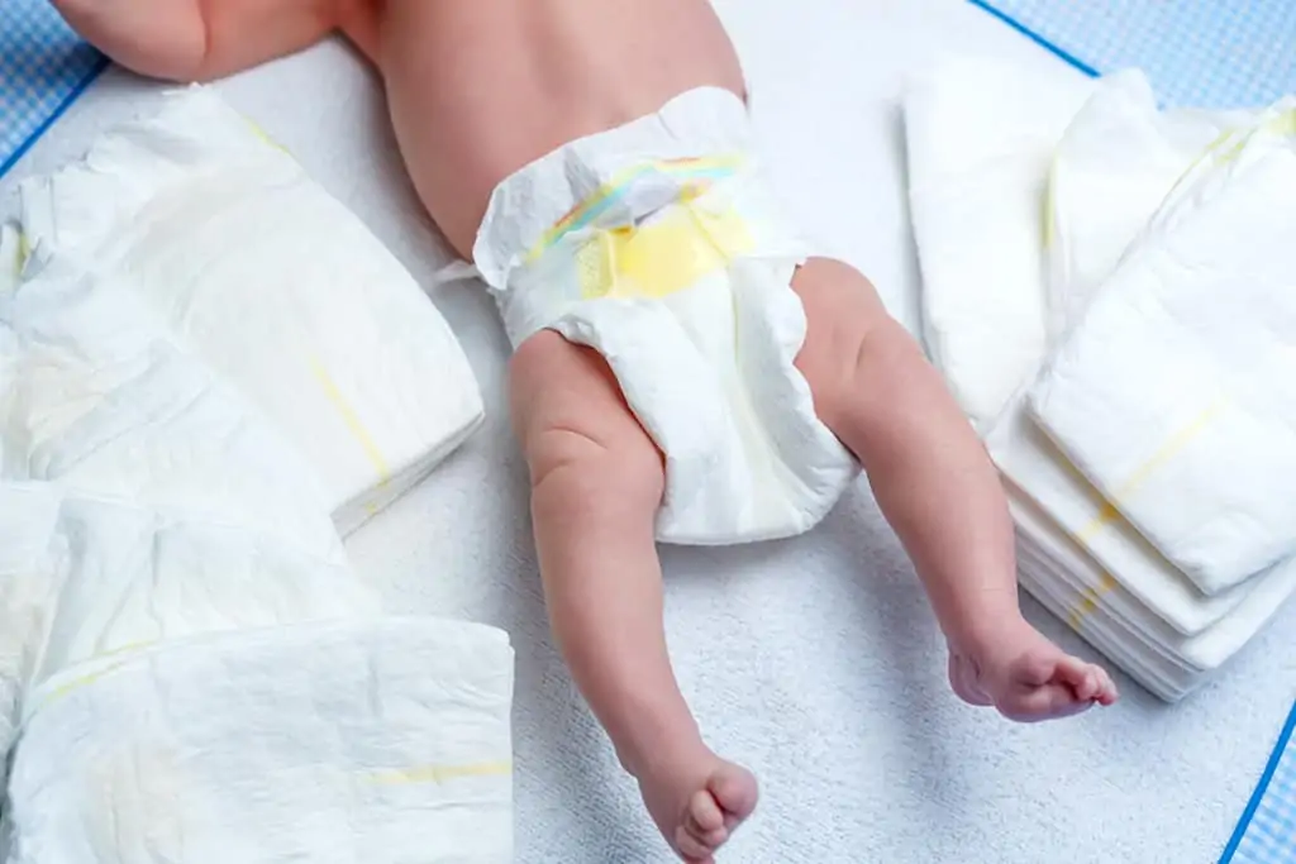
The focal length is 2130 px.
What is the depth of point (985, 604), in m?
0.76
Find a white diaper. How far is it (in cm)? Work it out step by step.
Position in the image: (680, 310)
Edge pixels: (590, 139), (792, 531)
Size in the image = √((792 - 590)² + (531 - 139)²) = 441 px
Real size ≈ 17.0 cm
Distance from the camera = focal length × real size / size in the image = 2130 × 17.0 / 441 = 82.1 cm
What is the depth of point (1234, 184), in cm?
82.5
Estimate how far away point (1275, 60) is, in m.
0.98
